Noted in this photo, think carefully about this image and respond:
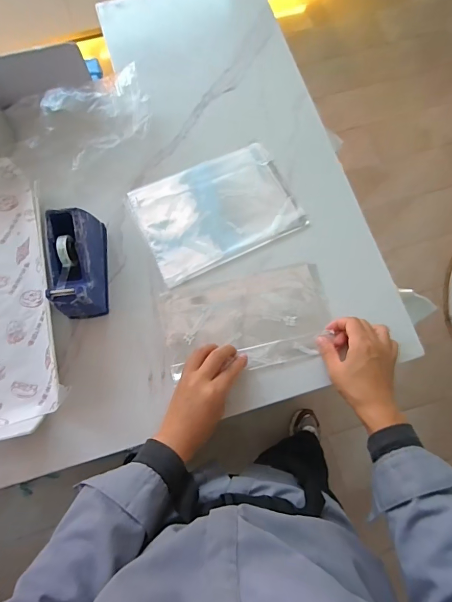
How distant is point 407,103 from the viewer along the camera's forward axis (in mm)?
1624

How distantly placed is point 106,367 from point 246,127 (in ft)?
1.43

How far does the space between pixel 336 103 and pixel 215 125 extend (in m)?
1.49

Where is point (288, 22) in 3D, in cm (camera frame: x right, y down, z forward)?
(33.4, -150.0, 197.0)

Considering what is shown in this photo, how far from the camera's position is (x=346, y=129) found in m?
1.82

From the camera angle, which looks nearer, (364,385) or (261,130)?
(364,385)

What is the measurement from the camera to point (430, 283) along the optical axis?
1.53 m

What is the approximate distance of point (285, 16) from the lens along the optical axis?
6.371ft

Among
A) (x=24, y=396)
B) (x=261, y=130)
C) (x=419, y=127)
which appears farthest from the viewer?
(x=419, y=127)

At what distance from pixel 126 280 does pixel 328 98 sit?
1.73 metres

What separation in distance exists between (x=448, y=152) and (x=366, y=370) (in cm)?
161.9

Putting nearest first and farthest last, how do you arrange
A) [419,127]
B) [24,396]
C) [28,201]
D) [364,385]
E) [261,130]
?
[364,385] < [24,396] < [28,201] < [261,130] < [419,127]

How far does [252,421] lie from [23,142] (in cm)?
103.2

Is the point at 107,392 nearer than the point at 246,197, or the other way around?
the point at 107,392

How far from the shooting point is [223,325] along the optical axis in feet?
1.63

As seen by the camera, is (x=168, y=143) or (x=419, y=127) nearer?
(x=168, y=143)

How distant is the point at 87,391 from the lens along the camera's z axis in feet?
1.54

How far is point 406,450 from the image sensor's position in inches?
14.45

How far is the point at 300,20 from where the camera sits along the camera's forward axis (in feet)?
6.41

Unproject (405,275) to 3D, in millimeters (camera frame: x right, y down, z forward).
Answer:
(818, -114, 1653)

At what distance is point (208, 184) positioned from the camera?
557mm

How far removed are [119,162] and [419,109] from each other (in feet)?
5.21

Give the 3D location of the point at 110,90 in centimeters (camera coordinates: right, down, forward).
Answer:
(-17.0, -31.0, 53.1)
